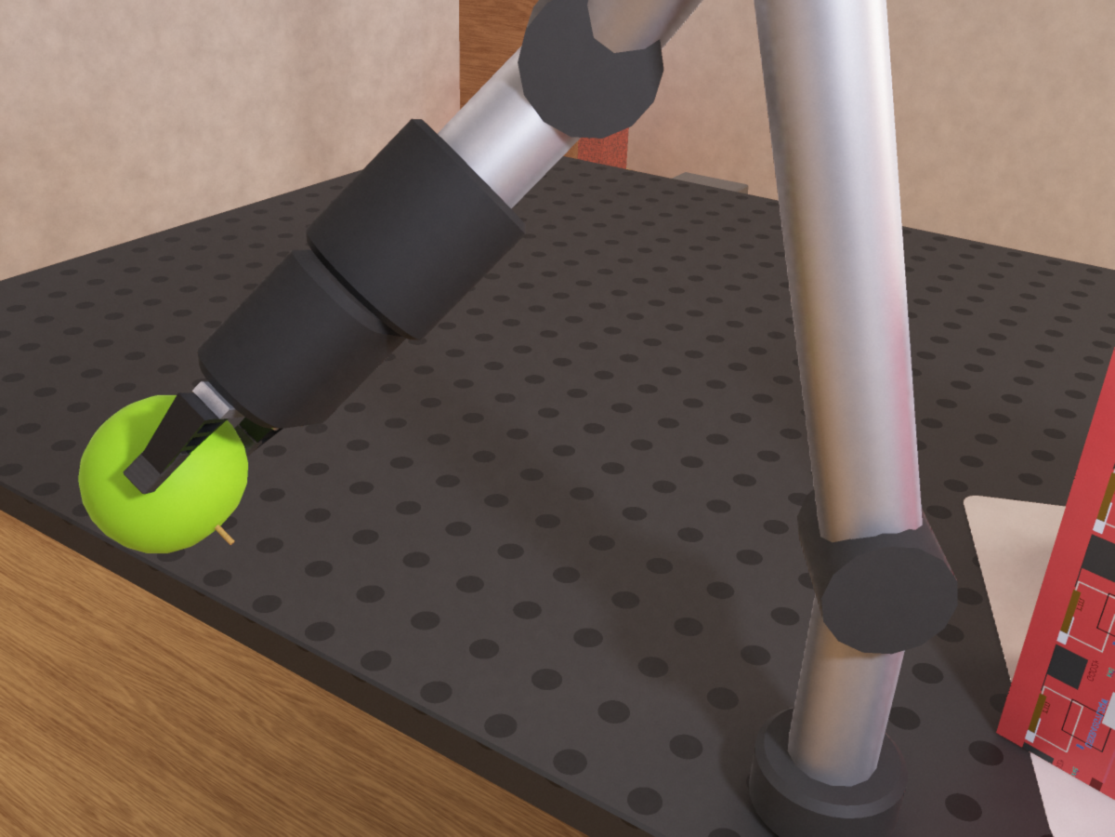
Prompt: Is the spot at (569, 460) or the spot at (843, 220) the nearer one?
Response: the spot at (843, 220)

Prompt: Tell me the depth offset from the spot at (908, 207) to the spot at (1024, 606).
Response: -285.2 cm

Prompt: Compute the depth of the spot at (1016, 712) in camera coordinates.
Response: 59.1 cm

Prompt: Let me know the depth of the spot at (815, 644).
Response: 50.0 cm

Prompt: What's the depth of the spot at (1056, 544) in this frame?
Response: 54.2 cm

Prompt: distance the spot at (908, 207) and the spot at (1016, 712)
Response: 322.0 cm

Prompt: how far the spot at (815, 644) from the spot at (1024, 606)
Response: 28.0 cm

